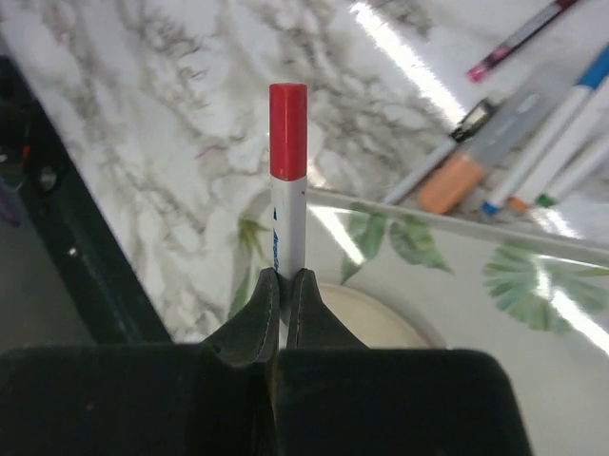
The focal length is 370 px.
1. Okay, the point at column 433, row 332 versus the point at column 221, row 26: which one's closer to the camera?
The point at column 433, row 332
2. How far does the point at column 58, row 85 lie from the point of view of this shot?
46.1 centimetres
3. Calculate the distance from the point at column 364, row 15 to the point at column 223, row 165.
17.9 centimetres
